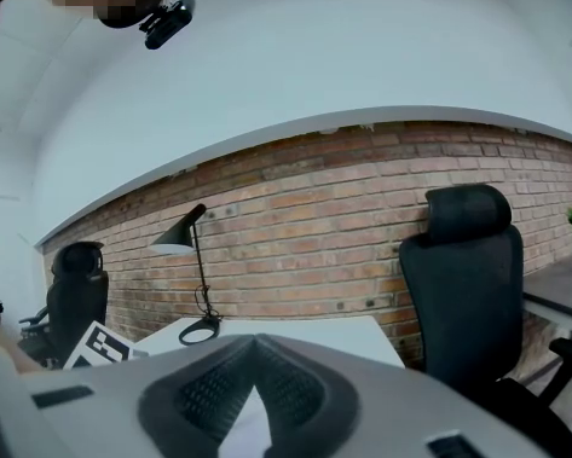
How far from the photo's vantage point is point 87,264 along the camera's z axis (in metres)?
0.500

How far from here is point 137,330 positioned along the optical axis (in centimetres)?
77.1

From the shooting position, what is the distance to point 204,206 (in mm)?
729

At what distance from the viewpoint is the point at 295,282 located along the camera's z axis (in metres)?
0.668

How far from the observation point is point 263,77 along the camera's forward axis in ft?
1.901

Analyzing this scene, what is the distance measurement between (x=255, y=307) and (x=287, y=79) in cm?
87.5

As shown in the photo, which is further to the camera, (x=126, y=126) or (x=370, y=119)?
(x=126, y=126)

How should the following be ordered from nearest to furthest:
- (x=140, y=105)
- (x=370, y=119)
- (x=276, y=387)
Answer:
(x=276, y=387)
(x=370, y=119)
(x=140, y=105)

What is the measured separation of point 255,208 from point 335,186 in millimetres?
311

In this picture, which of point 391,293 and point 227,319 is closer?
point 391,293

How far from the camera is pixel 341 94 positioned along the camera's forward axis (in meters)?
0.539

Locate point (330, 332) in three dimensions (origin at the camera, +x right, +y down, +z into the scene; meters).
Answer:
(0.151, 0.326, 0.529)

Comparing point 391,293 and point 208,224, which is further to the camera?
point 208,224

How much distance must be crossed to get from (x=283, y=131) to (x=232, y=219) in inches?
15.25

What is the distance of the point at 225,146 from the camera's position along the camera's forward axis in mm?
630

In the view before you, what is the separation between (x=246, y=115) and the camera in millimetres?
581

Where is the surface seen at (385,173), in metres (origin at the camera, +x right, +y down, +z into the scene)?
(0.369, -0.206, 0.645)

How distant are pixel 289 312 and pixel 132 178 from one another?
3.024ft

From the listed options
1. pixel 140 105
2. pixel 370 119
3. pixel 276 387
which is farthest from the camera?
pixel 140 105

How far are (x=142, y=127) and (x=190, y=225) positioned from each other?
0.601 m

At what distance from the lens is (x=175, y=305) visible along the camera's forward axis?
0.736 meters

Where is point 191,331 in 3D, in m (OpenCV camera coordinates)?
(-0.344, 0.388, 0.559)

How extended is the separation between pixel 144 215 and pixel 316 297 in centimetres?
94.1
